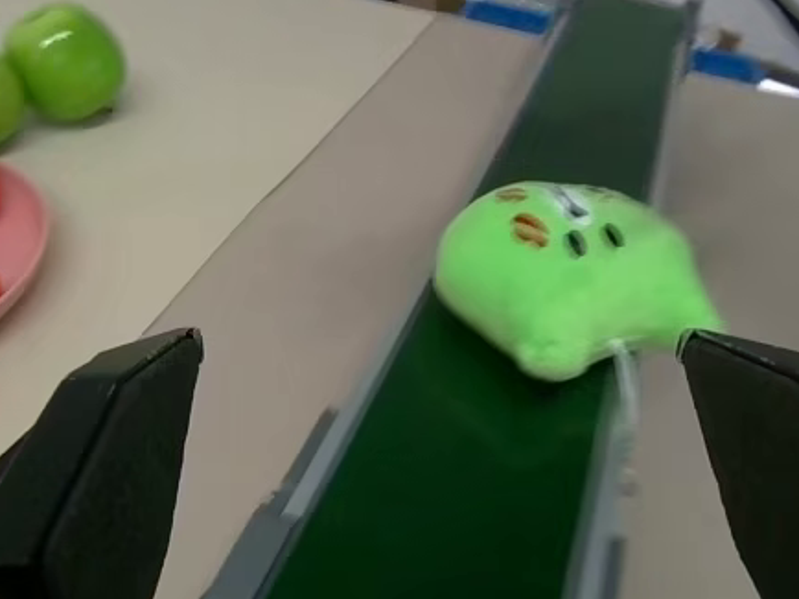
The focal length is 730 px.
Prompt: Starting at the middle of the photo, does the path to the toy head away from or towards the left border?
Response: Away from

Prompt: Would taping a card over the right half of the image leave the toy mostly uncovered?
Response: No

